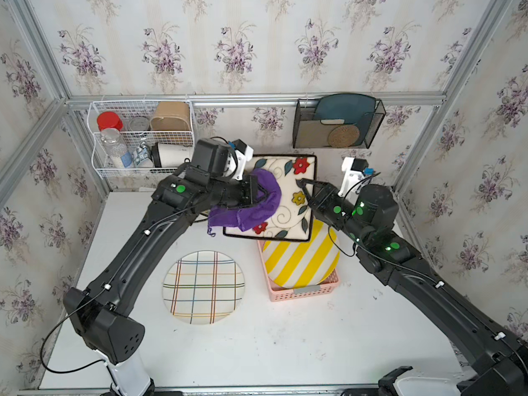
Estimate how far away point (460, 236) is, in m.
0.938
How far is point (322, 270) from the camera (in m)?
0.922
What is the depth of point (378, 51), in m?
0.892
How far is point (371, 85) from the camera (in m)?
0.966
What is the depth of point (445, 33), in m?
0.848
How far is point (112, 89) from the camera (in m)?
0.963
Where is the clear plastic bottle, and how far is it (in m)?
(110, 137), 0.868 m
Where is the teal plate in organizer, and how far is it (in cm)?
(358, 110), 97.3 cm
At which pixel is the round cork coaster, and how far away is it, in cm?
(341, 135), 98.7 cm
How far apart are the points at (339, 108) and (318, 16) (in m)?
0.254
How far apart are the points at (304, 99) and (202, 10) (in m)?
0.375
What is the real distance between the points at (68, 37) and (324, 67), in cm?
73.4
